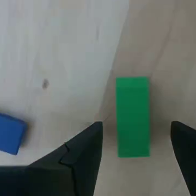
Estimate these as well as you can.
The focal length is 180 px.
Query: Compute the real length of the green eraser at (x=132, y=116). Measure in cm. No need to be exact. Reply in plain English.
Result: It's about 5 centimeters long.
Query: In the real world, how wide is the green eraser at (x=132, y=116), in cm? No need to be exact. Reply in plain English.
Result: Maybe 2 centimeters.
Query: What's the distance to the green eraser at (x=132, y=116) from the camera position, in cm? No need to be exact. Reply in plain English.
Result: Roughly 11 centimeters from the viewpoint.
